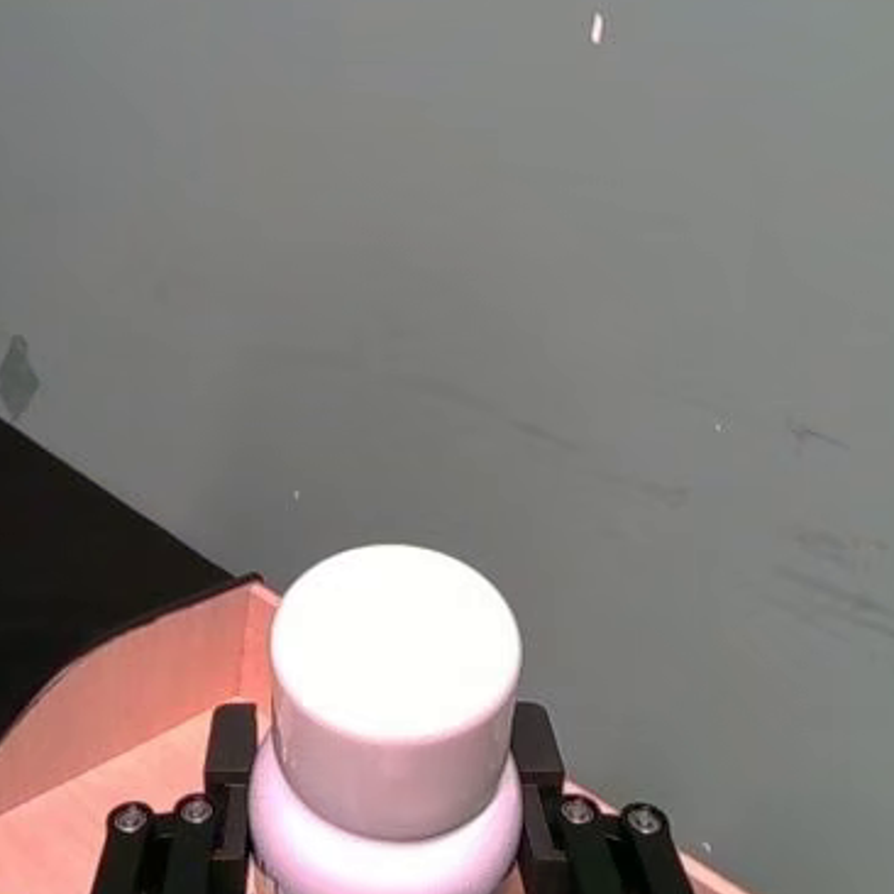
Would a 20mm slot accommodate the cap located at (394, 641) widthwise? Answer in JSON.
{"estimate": false}
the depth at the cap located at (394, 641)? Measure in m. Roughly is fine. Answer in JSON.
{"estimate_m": 0.13}
